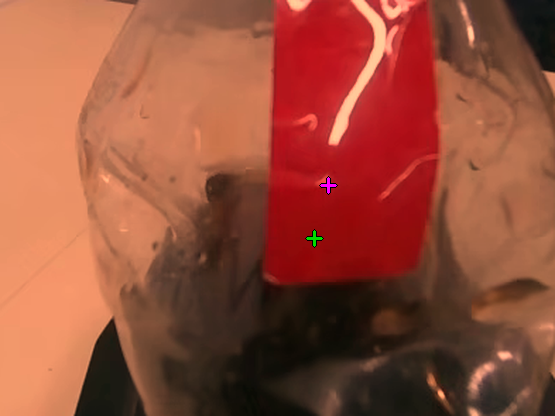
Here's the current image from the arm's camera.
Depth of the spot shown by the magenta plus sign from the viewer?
Roughly 7.5 cm from the viewpoint.

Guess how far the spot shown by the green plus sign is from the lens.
Estimated at 7.7 cm.

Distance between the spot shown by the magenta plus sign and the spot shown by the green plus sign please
It comes to 0.8 cm.

